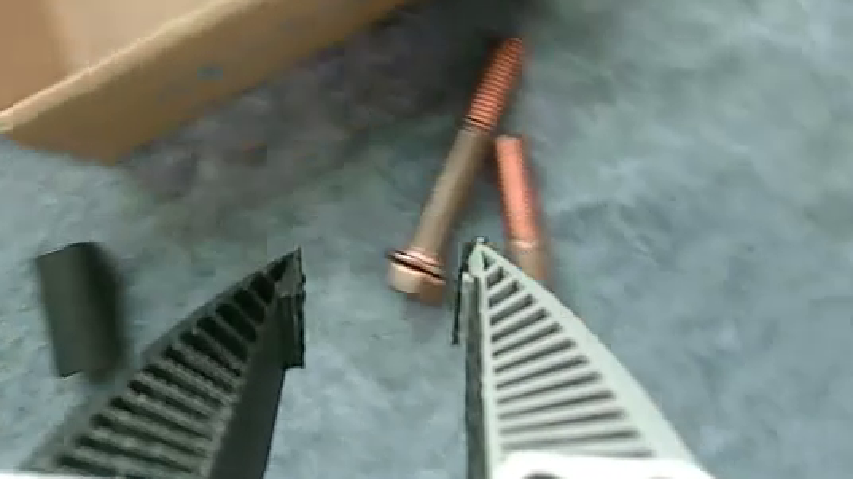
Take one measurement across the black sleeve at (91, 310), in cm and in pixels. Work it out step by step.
Real size ≈ 2.1 cm
Endpoints: (45, 319), (121, 305)
Size in the image = √((121 − 45)² + (319 − 305)²) = 77 px
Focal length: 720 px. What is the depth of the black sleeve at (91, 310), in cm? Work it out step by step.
Distance from the camera = focal length × real size ÷ size in the image = 720 × 2.1 ÷ 77 = 19.6 cm
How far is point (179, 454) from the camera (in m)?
0.085
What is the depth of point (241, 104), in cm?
20.9
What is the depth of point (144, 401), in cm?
9.2
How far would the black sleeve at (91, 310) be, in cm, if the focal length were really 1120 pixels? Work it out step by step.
Distance from the camera = focal length × real size ÷ size in the image = 1120 × 2.1 ÷ 77 = 30.5 cm
